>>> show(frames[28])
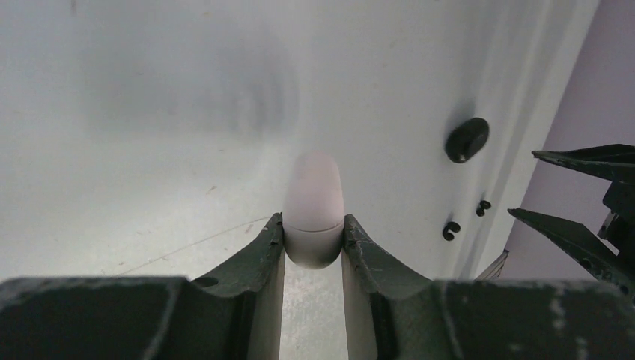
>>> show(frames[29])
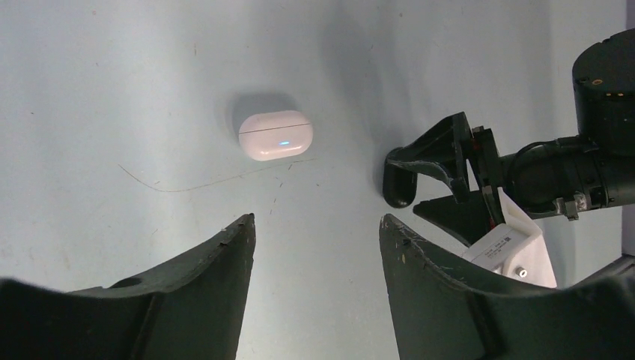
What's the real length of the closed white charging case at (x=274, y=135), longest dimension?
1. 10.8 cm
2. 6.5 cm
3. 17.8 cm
2
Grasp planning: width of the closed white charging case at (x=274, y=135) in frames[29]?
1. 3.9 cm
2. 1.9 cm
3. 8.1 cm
1
